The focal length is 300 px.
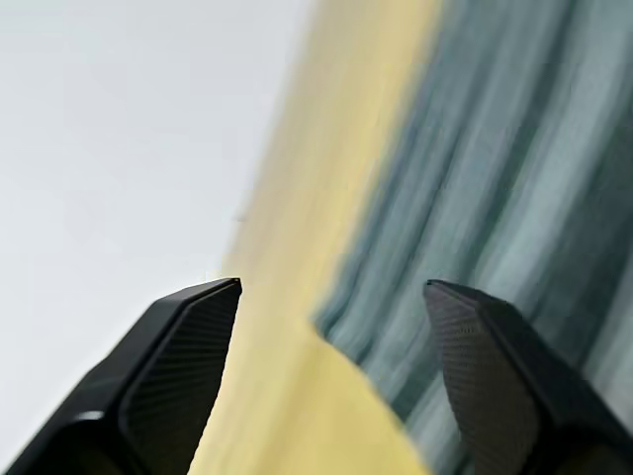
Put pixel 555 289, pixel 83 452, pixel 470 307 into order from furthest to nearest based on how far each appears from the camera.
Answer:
pixel 555 289
pixel 470 307
pixel 83 452

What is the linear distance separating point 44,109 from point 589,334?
0.718 metres

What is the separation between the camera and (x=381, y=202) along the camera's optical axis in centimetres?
19.4

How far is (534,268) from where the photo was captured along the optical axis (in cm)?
10.1

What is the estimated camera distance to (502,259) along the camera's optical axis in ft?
0.366

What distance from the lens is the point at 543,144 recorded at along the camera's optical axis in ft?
0.362

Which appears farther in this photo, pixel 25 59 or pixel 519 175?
pixel 25 59

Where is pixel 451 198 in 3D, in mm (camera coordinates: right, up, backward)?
(62, 28, -142)

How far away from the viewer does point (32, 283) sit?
0.548 metres

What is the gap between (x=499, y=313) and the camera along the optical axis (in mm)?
67

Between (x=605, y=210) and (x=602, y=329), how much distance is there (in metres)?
0.035

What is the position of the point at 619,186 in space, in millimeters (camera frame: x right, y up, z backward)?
(87, 21, -86)

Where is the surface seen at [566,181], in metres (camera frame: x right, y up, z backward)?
(0.082, 0.025, -0.100)

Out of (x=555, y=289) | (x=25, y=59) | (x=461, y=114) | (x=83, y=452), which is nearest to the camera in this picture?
(x=83, y=452)

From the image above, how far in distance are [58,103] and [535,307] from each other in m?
0.697

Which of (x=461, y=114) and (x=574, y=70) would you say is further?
(x=461, y=114)

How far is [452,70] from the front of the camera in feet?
0.557

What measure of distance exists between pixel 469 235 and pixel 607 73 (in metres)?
0.068

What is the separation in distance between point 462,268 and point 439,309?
48 mm

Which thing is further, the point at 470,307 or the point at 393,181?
the point at 393,181

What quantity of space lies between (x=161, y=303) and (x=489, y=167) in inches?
5.24

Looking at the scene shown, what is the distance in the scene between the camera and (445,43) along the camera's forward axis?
0.608 feet

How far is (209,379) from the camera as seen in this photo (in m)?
0.078
